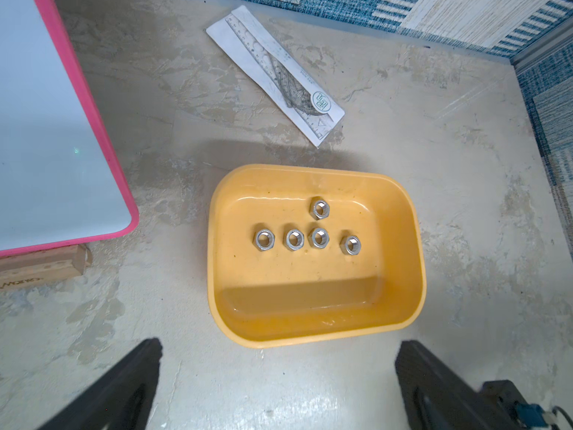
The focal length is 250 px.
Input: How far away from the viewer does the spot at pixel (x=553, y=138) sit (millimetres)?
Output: 566 mm.
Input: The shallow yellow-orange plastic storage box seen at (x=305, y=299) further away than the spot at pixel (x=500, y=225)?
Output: No.
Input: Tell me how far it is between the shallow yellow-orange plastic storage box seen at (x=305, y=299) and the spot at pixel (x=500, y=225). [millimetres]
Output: 388 mm.
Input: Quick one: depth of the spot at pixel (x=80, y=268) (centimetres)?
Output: 20.8 cm.
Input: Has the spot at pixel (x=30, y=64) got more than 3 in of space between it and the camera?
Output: Yes.
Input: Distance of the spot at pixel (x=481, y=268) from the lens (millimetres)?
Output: 406 mm.
